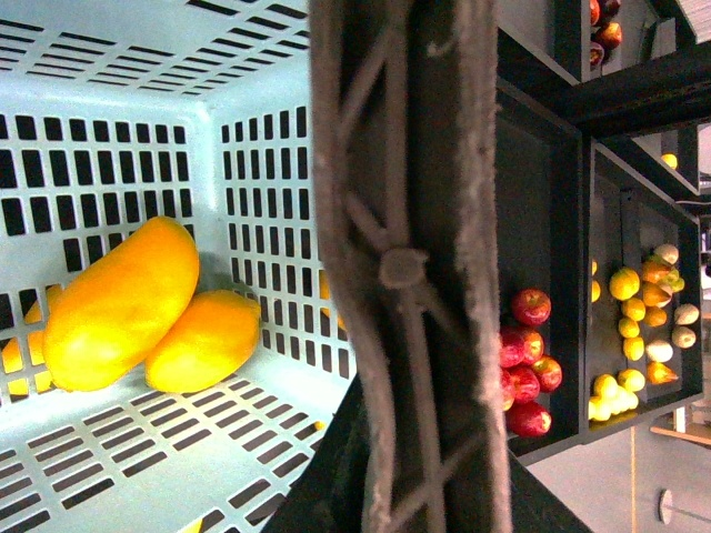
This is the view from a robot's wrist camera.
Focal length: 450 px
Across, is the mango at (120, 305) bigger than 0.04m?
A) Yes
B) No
A
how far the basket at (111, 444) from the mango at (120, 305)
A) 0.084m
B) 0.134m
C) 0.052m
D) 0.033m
A
